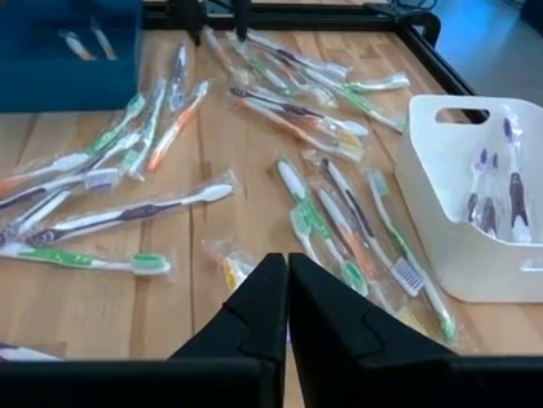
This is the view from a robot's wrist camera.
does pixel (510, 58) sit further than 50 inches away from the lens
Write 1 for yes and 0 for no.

1

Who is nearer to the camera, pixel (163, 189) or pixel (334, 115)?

pixel (163, 189)

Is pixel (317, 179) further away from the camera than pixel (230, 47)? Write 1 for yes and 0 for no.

0

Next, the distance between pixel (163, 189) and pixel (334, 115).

9.3 inches

